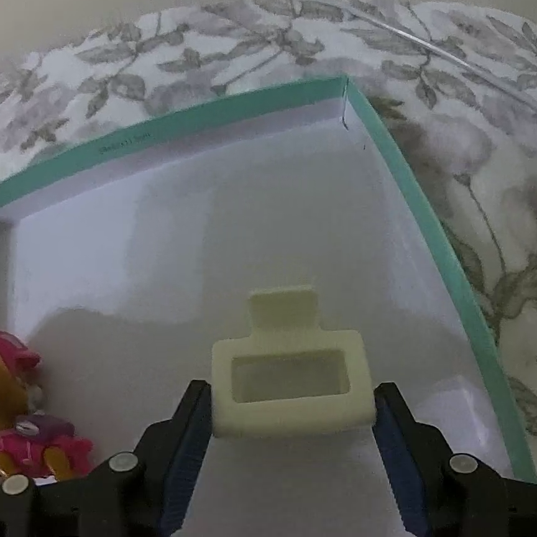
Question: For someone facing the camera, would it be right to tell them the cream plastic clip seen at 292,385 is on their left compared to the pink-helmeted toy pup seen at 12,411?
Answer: Yes.

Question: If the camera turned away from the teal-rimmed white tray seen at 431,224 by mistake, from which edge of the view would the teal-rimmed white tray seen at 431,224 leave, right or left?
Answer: Right.

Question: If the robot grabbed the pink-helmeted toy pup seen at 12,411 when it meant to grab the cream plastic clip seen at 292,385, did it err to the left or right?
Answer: Left.

